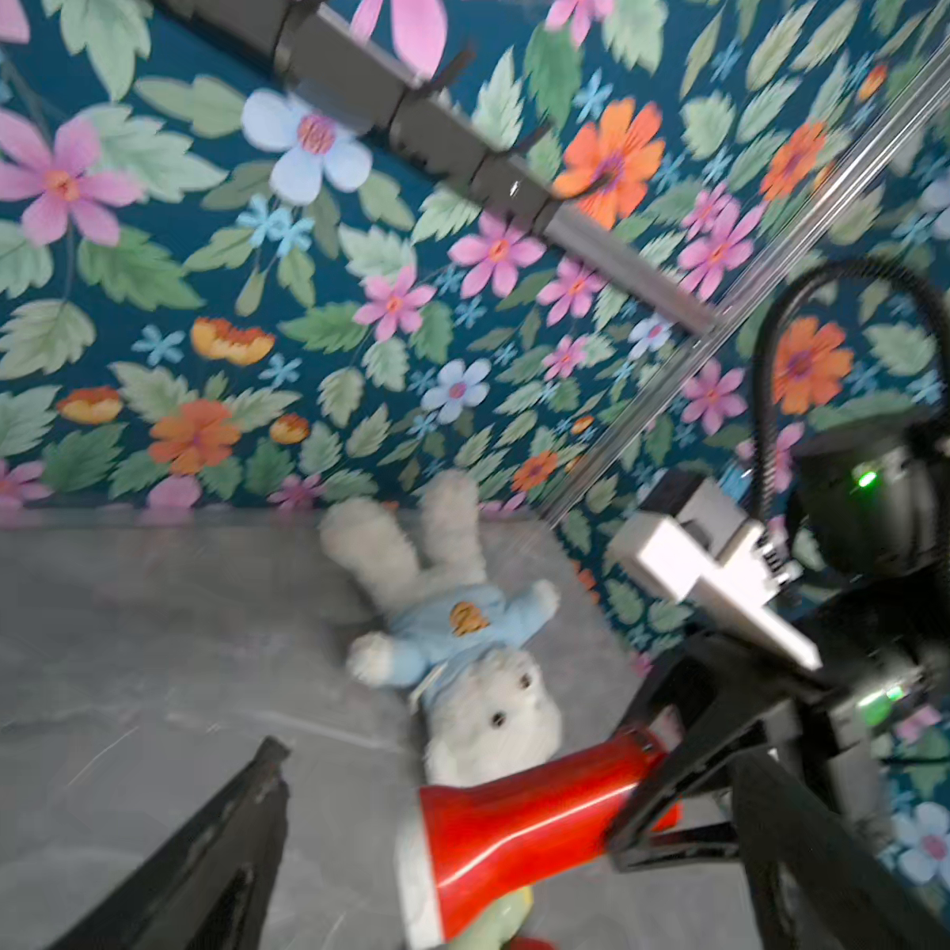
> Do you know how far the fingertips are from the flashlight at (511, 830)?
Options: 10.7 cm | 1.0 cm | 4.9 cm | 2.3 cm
10.7 cm
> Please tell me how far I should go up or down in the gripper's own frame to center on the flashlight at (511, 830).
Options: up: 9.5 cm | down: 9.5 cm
down: 9.5 cm
